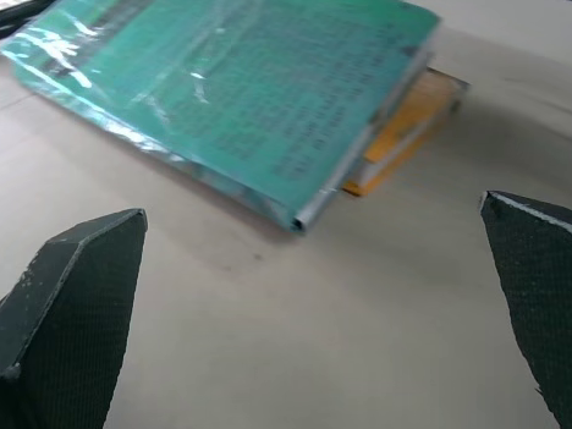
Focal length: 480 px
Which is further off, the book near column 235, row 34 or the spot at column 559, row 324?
the book near column 235, row 34
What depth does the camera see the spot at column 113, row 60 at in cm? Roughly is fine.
around 27 centimetres
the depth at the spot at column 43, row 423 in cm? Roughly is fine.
around 6 centimetres
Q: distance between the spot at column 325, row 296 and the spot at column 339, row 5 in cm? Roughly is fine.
around 17 centimetres
